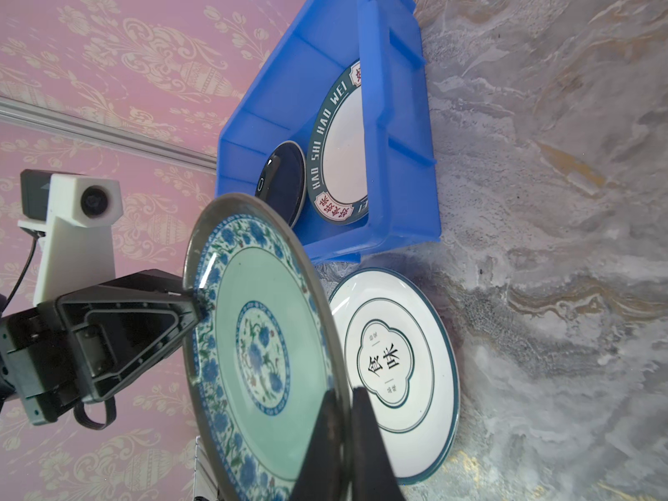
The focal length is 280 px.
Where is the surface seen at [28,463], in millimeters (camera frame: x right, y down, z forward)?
(-615, 402, 597)

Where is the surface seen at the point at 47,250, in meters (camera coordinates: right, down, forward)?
(-0.186, 0.000, 0.189)

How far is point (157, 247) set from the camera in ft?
2.556

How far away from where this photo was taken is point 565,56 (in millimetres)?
185

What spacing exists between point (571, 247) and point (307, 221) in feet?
1.016

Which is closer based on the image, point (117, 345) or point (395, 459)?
point (117, 345)

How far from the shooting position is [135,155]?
77.7 cm

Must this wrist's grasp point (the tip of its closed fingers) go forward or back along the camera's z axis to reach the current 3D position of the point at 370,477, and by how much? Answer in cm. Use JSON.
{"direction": "back", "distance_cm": 3.5}

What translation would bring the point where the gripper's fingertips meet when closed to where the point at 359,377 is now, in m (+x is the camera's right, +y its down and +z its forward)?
(0.027, 0.081, 0.214)

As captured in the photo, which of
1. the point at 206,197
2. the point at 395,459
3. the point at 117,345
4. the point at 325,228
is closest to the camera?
the point at 117,345

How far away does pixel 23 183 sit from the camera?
0.623 ft

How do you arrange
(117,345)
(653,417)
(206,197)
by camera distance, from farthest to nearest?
1. (206,197)
2. (117,345)
3. (653,417)

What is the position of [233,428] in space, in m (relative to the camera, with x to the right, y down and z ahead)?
(-0.058, 0.097, 0.168)

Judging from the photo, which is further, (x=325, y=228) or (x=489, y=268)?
(x=325, y=228)

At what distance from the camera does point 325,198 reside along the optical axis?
0.365m

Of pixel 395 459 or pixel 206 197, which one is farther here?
pixel 206 197

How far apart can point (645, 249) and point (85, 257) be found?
0.356m

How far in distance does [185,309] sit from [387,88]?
0.188 metres

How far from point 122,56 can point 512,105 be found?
65.0 centimetres

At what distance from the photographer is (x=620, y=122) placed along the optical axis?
0.162 metres

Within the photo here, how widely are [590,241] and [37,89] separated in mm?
935

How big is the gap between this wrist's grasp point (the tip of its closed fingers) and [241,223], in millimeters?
89

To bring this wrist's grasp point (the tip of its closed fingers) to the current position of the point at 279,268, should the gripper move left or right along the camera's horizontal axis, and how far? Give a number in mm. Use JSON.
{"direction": "left", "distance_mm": 26}

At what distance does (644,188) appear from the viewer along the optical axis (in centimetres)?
15.2

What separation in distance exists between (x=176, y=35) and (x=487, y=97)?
0.515 m

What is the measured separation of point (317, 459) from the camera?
0.066 meters

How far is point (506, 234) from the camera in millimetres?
207
